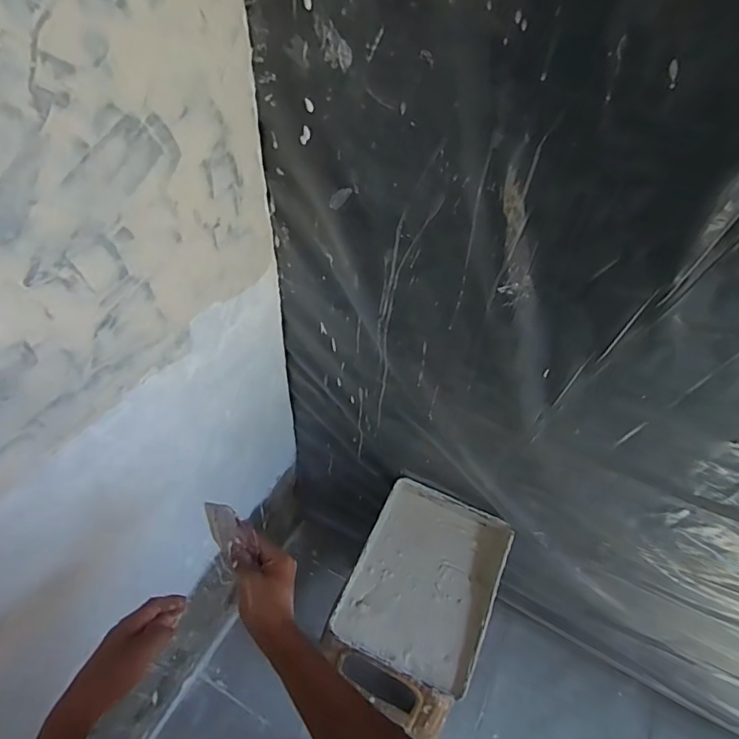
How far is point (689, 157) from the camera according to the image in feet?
1.44

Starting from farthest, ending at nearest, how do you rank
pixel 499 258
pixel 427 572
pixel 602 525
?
pixel 427 572 → pixel 602 525 → pixel 499 258

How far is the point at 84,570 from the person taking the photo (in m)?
0.67

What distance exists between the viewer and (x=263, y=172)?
2.201 feet

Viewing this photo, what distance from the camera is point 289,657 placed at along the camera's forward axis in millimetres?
492

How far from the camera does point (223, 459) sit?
3.022 ft

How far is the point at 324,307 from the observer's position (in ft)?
2.66

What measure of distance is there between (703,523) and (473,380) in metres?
0.42

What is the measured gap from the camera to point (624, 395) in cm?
65.5

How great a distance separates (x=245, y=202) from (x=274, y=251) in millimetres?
119

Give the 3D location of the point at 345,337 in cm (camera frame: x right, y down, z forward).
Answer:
(-4.2, -5.6, 84.9)

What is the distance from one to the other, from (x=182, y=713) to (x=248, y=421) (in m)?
0.81

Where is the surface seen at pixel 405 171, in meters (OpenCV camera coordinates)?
(0.044, -0.240, 0.584)

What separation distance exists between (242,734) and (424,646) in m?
0.58

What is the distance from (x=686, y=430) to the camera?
651mm

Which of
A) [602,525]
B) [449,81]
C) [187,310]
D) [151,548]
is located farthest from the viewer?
[602,525]

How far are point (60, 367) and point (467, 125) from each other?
1.656 ft

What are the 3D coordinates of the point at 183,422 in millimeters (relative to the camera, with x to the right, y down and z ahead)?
(-286, 81, 740)

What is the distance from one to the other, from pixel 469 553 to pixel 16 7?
103.9 centimetres

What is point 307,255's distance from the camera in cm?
75.3

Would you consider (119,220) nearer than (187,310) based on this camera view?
Yes

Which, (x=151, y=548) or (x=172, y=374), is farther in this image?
(x=151, y=548)

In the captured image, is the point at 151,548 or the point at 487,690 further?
the point at 487,690
